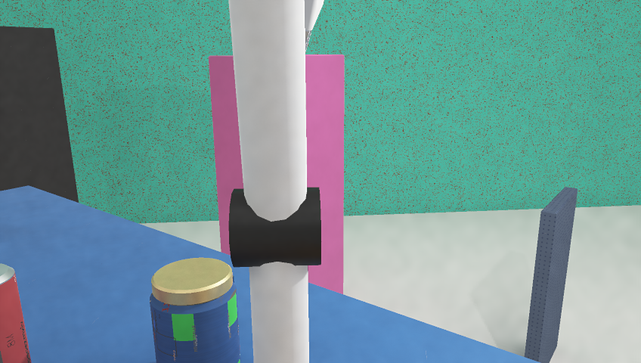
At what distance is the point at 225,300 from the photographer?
16.76 inches

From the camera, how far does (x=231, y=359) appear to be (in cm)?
44.2

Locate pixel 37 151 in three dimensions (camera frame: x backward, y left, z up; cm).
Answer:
(-209.6, 124.7, 13.2)

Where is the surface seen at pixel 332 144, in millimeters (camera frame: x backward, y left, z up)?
(-1626, -40, 128)

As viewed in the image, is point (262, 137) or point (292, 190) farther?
point (292, 190)

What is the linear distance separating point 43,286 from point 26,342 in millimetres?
277

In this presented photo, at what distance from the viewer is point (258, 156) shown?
305mm

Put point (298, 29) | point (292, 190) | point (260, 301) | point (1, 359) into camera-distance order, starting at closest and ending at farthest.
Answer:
point (298, 29), point (292, 190), point (260, 301), point (1, 359)

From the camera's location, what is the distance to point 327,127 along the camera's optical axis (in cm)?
159.1

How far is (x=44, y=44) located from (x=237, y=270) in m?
1.869

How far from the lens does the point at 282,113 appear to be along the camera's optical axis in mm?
293

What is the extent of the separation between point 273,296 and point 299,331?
38mm

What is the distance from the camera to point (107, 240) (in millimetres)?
825

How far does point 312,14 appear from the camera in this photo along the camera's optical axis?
0.565 metres

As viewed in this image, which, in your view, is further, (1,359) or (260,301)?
(1,359)

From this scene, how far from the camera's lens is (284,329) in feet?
1.150

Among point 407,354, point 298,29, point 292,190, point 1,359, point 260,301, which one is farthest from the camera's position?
point 407,354

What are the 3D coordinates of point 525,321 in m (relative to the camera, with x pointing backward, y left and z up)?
(-1.894, -0.817, -0.558)

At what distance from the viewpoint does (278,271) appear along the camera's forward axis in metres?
0.338

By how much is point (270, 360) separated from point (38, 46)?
216.9cm

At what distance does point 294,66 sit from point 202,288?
0.724ft

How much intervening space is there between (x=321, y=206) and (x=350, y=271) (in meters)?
0.814

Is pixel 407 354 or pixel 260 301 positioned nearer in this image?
pixel 260 301
